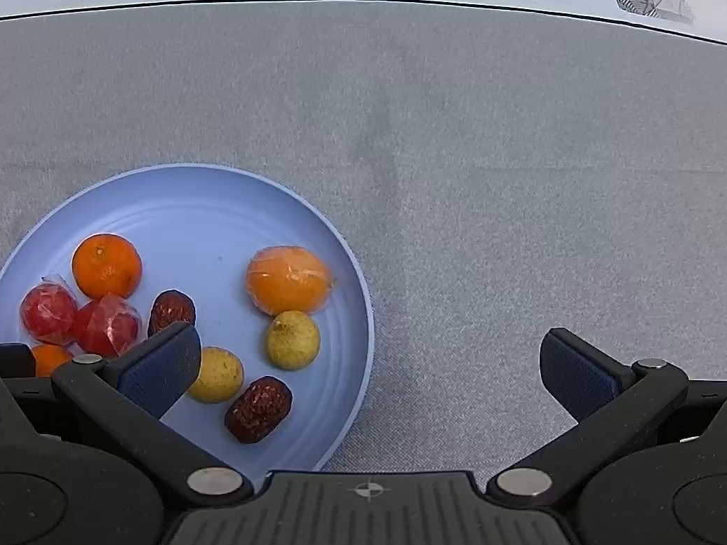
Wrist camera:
The yellow fruit @ (291,336) measures 0.025 m across.
The dark brown fruit @ (260,409) and the light blue plate @ (198,221) sit about 0.118 m from each other.
Between the dark brown fruit @ (260,409) and the light blue plate, the one lying at greater depth is the light blue plate.
The distance between the lens and the yellow fruit @ (291,336) is 0.228 m.
